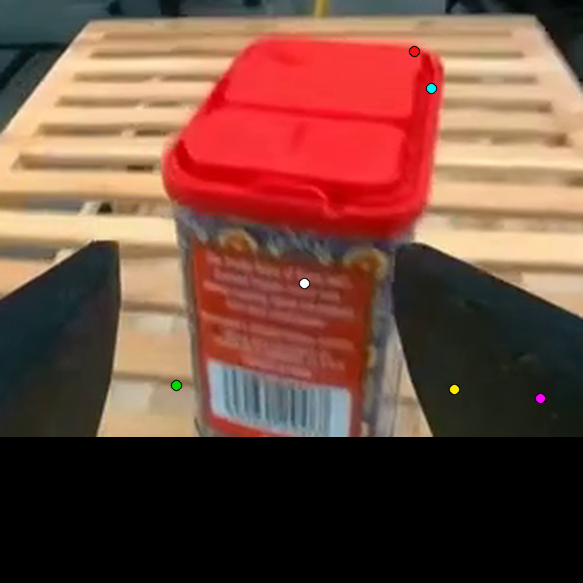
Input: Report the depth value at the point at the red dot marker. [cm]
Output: 15.9
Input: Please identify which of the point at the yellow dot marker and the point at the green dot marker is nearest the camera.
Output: point at the yellow dot marker
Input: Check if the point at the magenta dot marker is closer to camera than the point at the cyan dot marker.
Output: yes
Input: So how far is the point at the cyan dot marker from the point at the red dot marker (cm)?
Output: 1.5
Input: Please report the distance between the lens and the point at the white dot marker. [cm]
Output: 12.8
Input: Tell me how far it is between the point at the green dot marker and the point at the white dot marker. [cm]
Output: 7.7
